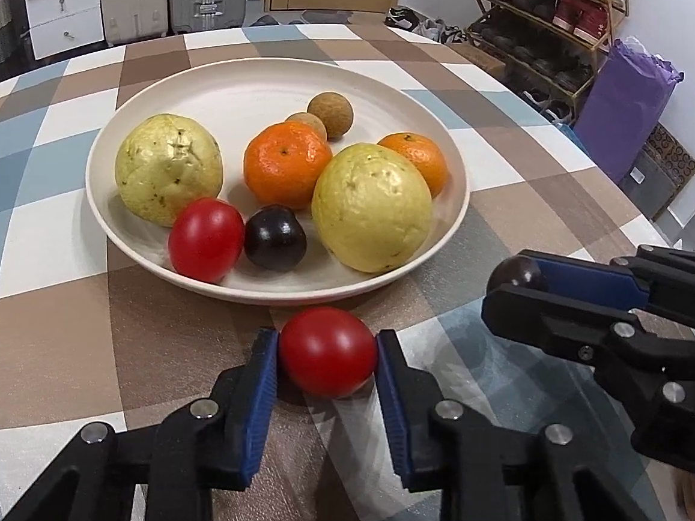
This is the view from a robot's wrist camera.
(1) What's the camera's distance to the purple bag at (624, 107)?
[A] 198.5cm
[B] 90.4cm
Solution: [B] 90.4cm
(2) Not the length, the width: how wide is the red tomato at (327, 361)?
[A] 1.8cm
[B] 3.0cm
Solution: [B] 3.0cm
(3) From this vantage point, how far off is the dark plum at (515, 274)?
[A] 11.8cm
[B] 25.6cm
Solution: [A] 11.8cm
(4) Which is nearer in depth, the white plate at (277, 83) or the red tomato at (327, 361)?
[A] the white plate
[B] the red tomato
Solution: [B] the red tomato
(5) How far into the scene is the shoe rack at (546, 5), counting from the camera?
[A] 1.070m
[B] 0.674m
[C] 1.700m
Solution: [A] 1.070m
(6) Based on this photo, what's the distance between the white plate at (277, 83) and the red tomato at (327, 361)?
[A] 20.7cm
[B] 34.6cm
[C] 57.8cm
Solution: [A] 20.7cm
